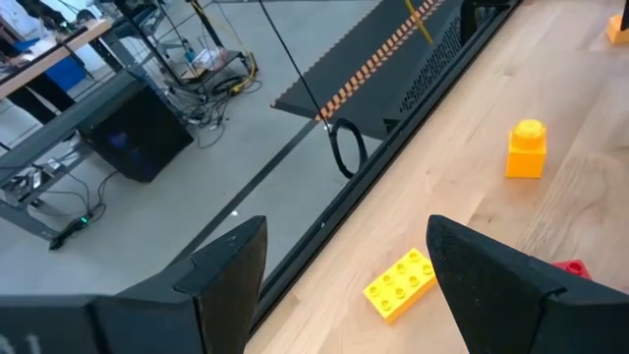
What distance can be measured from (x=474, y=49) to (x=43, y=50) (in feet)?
7.453

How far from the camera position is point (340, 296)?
310 mm

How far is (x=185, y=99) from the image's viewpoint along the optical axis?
8.463 ft

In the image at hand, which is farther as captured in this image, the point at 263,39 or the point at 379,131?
the point at 263,39

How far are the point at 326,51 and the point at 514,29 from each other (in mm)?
2119

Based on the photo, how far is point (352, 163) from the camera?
1.489 metres

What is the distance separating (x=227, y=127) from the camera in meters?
2.203

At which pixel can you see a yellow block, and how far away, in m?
(400,283), 0.280 m

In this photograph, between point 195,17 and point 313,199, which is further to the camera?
point 195,17

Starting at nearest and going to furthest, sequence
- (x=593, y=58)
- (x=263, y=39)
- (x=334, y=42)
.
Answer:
(x=593, y=58) < (x=334, y=42) < (x=263, y=39)

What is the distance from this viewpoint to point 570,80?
0.384 metres

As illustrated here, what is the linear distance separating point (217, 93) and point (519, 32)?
7.813ft

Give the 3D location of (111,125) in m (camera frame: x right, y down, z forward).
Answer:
(-1.188, -0.316, 1.823)

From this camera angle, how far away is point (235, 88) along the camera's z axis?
2458 mm

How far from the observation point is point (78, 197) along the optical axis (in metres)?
2.270

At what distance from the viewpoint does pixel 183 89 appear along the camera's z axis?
2.595m

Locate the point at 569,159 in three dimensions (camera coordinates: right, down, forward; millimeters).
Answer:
(257, -21, 320)

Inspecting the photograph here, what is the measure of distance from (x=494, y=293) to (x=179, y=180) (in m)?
2.119
